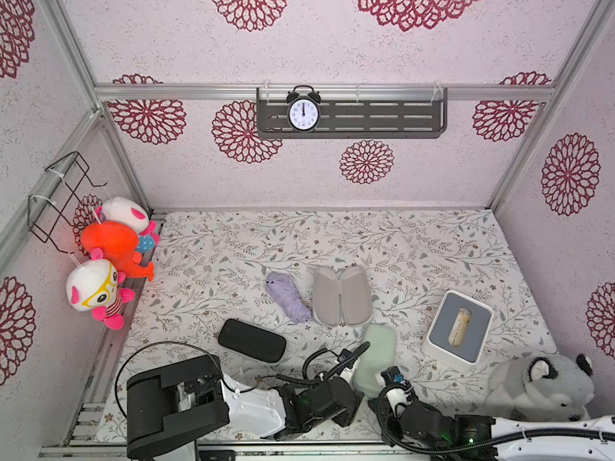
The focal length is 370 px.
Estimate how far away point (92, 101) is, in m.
0.94
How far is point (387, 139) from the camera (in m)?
1.09
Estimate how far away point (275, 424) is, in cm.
59.1
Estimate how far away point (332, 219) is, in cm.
122.6
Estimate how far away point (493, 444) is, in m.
0.59
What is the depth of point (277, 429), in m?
0.60
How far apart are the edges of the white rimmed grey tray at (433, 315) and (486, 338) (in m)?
0.14
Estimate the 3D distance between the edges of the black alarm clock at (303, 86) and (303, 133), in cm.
12.4
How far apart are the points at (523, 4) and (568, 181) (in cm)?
43.9
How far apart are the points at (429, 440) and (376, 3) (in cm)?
89.2
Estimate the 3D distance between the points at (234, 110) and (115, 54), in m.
0.30
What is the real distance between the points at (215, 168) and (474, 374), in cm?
92.7
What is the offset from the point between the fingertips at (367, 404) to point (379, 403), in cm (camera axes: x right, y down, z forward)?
1.6, -2.3, -5.0
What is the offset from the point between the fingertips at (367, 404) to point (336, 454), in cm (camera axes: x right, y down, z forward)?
-7.4, 8.8, -4.5
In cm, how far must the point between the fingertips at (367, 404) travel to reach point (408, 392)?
14.2
